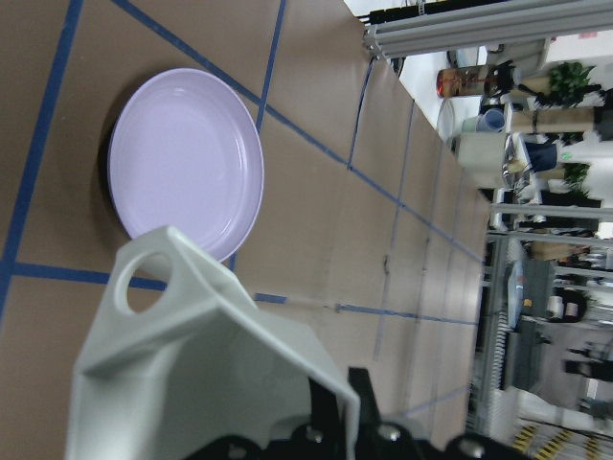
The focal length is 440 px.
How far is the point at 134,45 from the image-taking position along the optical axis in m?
0.394

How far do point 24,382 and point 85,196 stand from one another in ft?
0.499

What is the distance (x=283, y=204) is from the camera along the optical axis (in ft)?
1.980

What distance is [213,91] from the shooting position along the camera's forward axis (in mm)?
453

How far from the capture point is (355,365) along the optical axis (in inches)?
33.18

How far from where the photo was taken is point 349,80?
725mm

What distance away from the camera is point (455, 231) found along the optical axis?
1.371 meters

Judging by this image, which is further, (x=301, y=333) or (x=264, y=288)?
(x=264, y=288)

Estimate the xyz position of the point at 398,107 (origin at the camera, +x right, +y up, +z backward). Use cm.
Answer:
(18.1, 24.9, -91.0)

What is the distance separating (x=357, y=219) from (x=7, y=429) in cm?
58.6

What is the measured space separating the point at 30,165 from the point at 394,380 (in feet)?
2.936

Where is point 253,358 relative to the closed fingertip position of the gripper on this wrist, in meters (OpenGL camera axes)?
(-0.035, 0.006, -0.020)

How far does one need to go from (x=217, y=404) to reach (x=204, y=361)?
22 mm

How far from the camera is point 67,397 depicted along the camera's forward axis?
371mm

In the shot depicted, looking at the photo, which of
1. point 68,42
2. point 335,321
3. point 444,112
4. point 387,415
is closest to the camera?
point 68,42

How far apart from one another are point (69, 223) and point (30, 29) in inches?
5.78

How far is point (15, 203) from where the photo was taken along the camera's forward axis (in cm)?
32.5

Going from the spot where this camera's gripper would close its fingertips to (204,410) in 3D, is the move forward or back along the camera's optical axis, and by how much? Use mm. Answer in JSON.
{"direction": "forward", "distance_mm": 28}

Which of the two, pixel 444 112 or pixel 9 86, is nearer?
pixel 9 86

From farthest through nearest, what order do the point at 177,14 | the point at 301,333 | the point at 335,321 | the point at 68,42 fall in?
the point at 335,321 → the point at 177,14 → the point at 68,42 → the point at 301,333

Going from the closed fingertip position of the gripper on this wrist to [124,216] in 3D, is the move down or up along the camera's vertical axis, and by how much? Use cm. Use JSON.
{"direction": "up", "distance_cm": 7.0}

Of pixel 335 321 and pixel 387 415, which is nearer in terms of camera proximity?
pixel 335 321

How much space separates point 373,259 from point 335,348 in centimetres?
19.6

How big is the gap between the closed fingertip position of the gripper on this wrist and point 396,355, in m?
0.910

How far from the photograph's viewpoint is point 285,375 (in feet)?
0.563

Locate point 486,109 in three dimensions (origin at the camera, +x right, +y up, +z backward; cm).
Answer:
(62.4, 42.5, -157.5)

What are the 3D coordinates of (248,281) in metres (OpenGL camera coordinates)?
(-0.078, -0.065, -0.556)
